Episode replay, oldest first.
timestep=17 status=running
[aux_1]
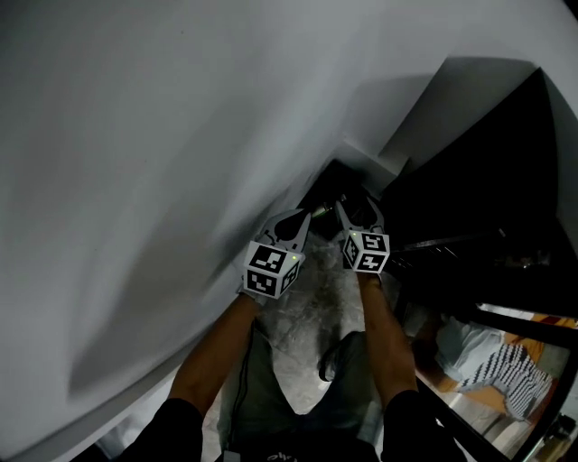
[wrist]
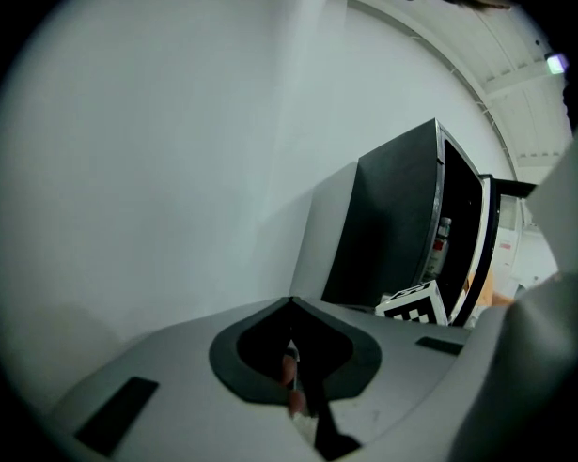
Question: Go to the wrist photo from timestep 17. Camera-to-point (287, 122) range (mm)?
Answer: 411 mm

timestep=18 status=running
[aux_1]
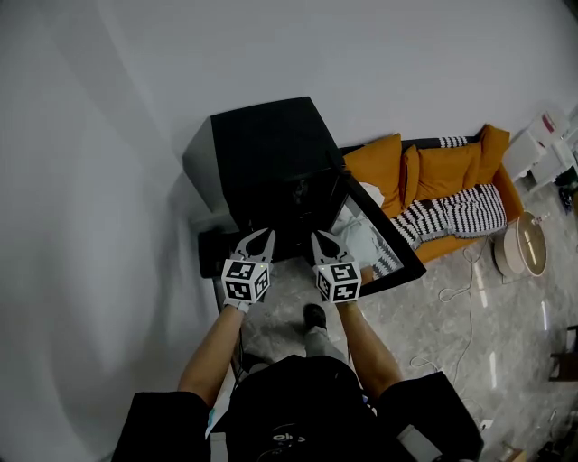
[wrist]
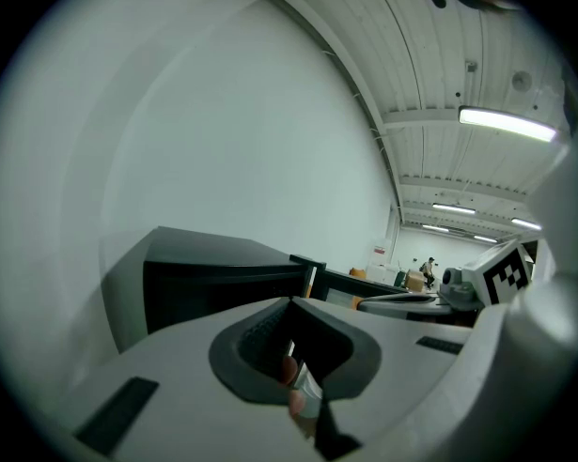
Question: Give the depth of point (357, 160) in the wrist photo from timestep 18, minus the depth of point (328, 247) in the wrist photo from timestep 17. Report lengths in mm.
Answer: 727 mm

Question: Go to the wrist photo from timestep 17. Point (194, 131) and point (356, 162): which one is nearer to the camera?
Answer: point (194, 131)

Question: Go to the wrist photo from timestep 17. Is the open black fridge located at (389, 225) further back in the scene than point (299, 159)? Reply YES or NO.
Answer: NO

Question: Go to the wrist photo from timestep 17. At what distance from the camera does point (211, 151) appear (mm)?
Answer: 360 mm

